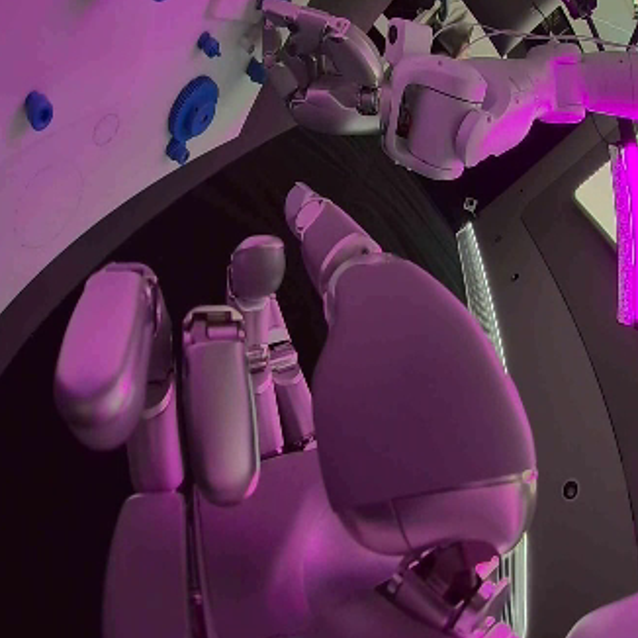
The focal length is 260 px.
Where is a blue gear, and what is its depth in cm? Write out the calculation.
Location: (192, 110)
Opposite edges: (167, 154), (212, 80)
Size in pixels = √((212 - 167)² + (154 - 80)²) = 87 px
Actual size ≈ 7.8 cm
Depth = focal length · actual size / size in pixels = 260 · 7.8 / 87 = 23.3 cm
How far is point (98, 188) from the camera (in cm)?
17.2
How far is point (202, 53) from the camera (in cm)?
18.5
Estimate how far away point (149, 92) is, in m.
0.162
